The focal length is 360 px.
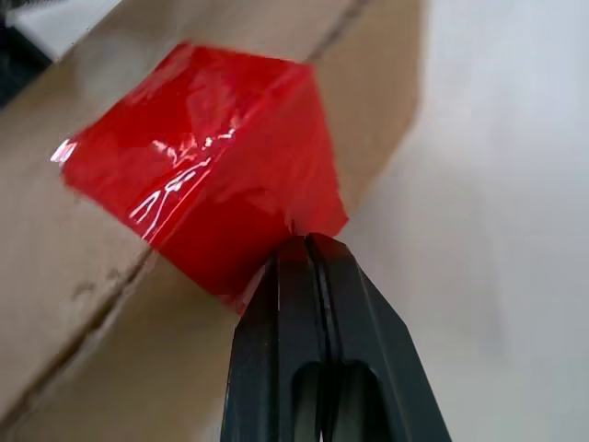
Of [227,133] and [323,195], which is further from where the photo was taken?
[323,195]

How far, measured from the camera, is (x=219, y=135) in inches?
2.77

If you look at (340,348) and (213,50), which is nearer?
(340,348)

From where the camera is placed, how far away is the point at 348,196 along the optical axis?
11.7 centimetres

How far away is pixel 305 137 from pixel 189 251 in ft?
0.12

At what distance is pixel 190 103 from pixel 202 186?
0.83 inches

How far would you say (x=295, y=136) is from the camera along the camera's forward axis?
0.259 ft

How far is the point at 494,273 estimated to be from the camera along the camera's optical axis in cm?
12.6

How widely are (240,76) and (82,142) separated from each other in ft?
0.13

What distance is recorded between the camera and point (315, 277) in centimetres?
7.1

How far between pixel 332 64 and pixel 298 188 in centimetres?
2.9

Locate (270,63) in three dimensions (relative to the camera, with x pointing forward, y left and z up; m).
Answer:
(0.076, 0.004, 0.033)

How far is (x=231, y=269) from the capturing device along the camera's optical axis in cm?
8.1

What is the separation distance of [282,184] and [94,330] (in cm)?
4.7

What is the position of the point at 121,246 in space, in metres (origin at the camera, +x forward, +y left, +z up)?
(0.068, 0.032, -0.005)

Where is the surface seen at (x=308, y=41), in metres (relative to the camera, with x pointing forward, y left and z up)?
(0.080, -0.004, 0.040)

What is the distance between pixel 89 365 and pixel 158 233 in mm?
26

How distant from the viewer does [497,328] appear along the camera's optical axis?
119 mm

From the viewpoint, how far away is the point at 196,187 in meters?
0.07

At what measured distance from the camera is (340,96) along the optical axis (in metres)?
0.09
